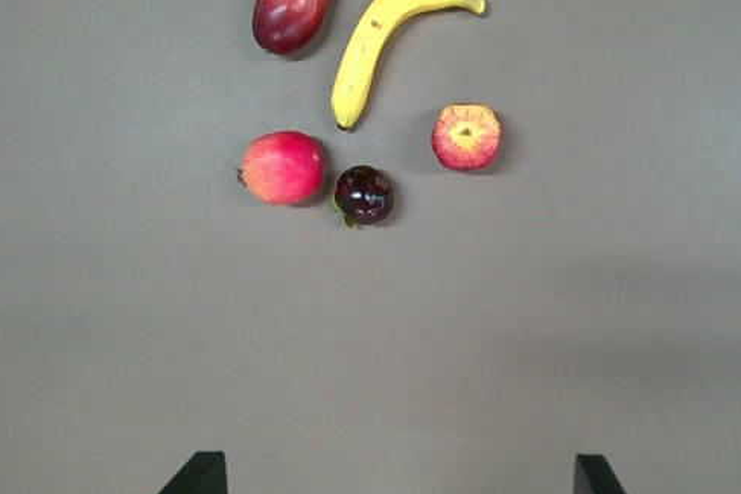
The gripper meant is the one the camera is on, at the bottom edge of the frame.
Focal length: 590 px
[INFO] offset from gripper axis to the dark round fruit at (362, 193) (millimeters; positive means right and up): -64, 92
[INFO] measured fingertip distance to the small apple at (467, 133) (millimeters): 438
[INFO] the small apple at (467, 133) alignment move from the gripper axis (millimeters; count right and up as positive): 39, 149
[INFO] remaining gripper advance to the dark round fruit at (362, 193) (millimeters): 429
